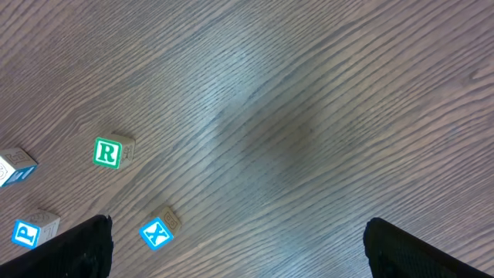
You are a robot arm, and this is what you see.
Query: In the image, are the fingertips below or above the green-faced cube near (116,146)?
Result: Below.
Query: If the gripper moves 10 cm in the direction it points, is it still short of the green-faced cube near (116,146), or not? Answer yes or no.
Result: Yes.
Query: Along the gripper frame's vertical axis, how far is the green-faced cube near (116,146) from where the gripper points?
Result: Down 48 mm.
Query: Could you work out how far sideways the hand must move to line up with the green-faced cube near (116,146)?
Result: Left 139 mm.
